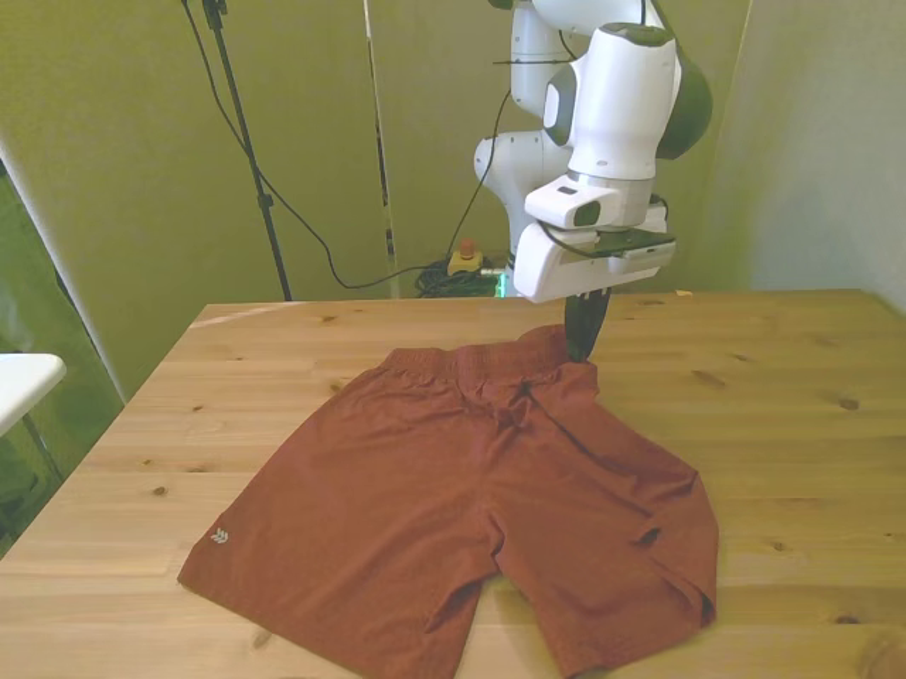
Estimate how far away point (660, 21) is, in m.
0.641
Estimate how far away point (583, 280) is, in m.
0.573
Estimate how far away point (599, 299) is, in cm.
61.2
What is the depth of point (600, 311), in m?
0.623
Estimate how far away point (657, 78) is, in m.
0.482
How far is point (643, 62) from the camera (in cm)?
47.4
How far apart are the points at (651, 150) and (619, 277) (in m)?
0.140
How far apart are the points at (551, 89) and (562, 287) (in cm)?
20.8
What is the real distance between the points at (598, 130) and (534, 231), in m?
0.107
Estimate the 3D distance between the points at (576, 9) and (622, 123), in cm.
28.2
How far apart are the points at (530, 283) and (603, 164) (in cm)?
13.0
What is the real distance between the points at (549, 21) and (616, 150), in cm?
30.8
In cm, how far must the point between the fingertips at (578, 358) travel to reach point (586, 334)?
4.0
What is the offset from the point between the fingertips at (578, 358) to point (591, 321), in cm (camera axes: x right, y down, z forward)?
0.7, -4.3, -3.3
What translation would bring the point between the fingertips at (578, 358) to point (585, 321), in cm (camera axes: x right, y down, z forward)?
-0.1, -4.3, -3.9
